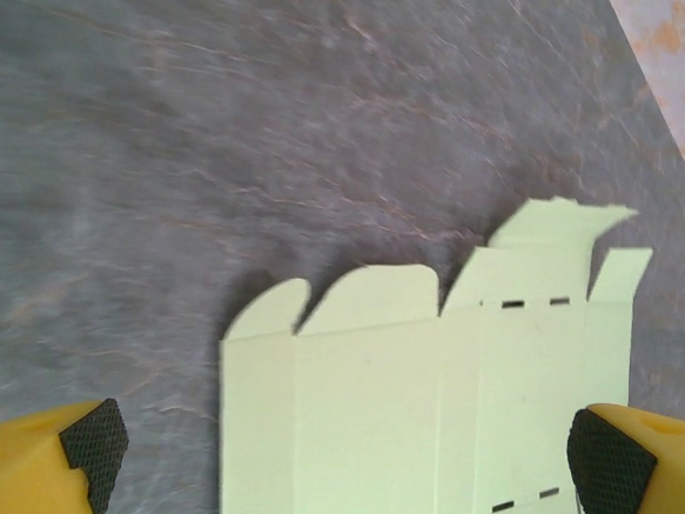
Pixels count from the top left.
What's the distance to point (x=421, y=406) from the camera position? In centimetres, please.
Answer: 28.1 cm.
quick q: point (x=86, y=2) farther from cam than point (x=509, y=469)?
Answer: No.
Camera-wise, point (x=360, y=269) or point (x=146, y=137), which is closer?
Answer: Point (x=146, y=137).
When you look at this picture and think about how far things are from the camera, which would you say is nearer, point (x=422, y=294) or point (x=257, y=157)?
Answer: Point (x=257, y=157).
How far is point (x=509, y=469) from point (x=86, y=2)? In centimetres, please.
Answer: 36.7 cm.
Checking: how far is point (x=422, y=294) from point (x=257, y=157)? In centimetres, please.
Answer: 12.7 cm.
